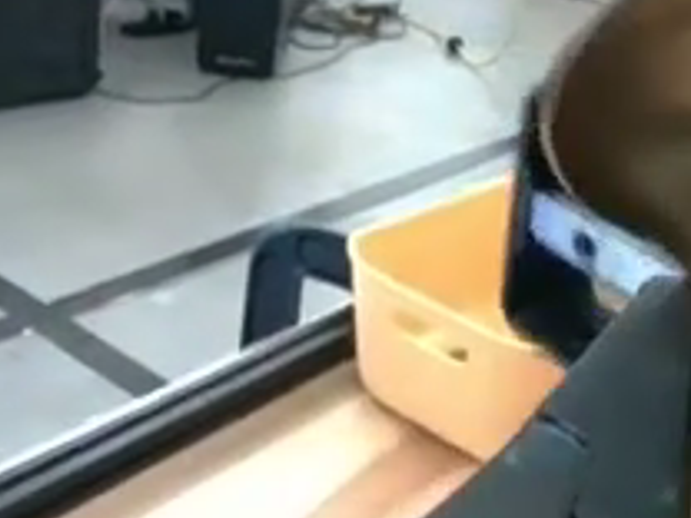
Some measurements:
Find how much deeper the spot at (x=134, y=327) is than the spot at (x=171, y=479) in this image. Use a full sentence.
The depth gap between the spot at (x=171, y=479) and the farther spot at (x=134, y=327) is 1.71 m.
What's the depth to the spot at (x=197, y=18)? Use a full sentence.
Relative to the camera, the spot at (x=197, y=18) sits at a depth of 3.70 m.
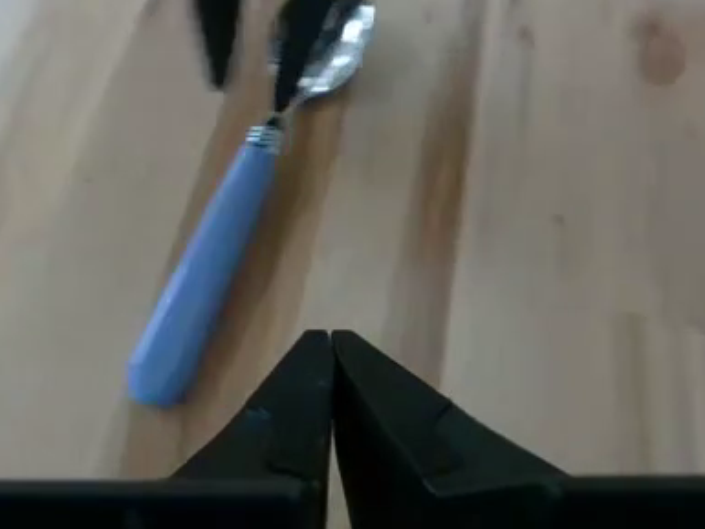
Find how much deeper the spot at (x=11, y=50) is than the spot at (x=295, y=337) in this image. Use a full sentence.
The depth gap between the spot at (x=295, y=337) and the farther spot at (x=11, y=50) is 0.04 m.
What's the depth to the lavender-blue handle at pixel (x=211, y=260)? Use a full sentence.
Relative to the camera, the lavender-blue handle at pixel (x=211, y=260) sits at a depth of 0.17 m.
